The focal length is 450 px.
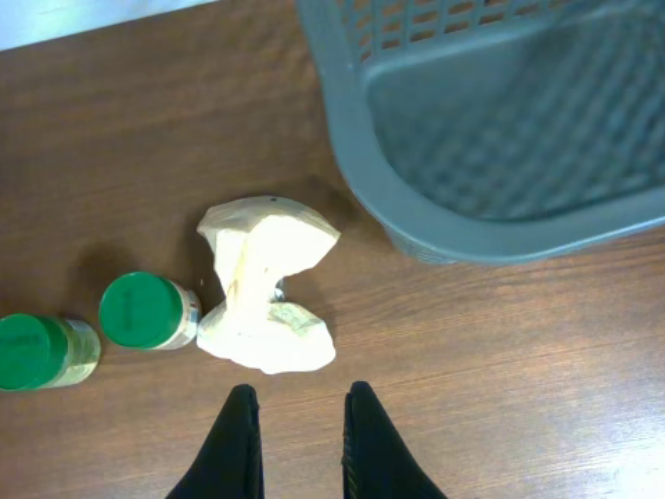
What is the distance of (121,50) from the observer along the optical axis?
1.785ft

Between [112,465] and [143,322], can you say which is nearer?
[143,322]

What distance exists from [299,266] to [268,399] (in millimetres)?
135

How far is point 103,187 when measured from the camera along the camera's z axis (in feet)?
1.656

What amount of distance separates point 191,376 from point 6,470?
209 mm

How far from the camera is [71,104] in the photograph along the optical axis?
20.94 inches

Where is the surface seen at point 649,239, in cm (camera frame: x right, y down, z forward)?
(31.7, -1.0, 45.1)

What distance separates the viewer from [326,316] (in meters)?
0.455

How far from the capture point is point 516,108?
0.471 metres

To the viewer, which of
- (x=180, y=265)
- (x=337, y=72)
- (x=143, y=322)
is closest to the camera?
(x=337, y=72)

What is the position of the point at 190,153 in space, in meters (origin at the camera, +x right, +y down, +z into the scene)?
(-0.161, -0.109, 0.506)

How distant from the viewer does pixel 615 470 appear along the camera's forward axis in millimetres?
407

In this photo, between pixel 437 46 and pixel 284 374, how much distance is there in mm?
379

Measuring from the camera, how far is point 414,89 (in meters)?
0.483

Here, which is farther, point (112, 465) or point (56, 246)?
point (56, 246)

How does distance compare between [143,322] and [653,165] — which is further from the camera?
[653,165]

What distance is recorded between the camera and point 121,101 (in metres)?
0.528

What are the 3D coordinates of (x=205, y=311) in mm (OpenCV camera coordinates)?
(-131, 64, 464)

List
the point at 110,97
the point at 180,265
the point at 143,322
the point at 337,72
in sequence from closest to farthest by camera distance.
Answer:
the point at 337,72 → the point at 143,322 → the point at 180,265 → the point at 110,97

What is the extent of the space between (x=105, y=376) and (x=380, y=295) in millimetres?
293

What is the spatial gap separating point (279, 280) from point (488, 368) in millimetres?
222

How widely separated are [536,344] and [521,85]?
0.269 metres

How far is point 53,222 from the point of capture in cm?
49.9
